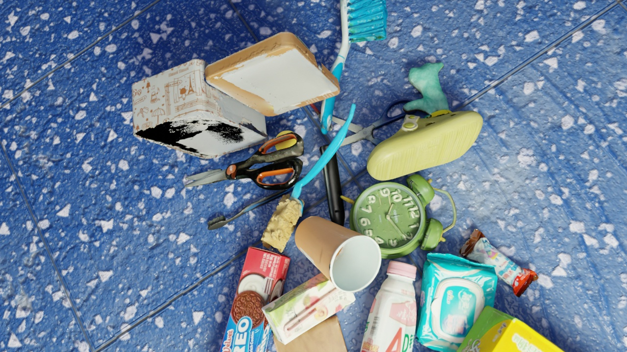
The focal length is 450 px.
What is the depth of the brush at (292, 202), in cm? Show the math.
Edges: (352, 104), (273, 248)
True size parallel to the image plane ≈ 24.4 cm
Apparent size = sqrt((352 - 273)^2 + (248 - 104)^2) = 164 px
Depth = focal length * true size / apparent size = 450 * 24.4 / 164 = 67.0 cm
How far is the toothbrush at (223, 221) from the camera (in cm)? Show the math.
Edges: (207, 229), (288, 189)
True size parallel to the image plane ≈ 14.4 cm
Apparent size = sqrt((288 - 207)^2 + (229 - 189)^2) = 90 px
Depth = focal length * true size / apparent size = 450 * 14.4 / 90 = 72.0 cm
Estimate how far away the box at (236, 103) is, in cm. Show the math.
Edges: (133, 133), (330, 71)
True size parallel to the image plane ≈ 29.7 cm
Apparent size = sqrt((330 - 133)^2 + (133 - 71)^2) = 207 px
Depth = focal length * true size / apparent size = 450 * 29.7 / 207 = 64.6 cm
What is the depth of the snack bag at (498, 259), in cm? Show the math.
Edges: (467, 240), (528, 286)
True size parallel to the image plane ≈ 10.8 cm
Apparent size = sqrt((528 - 467)^2 + (286 - 240)^2) = 76 px
Depth = focal length * true size / apparent size = 450 * 10.8 / 76 = 63.9 cm
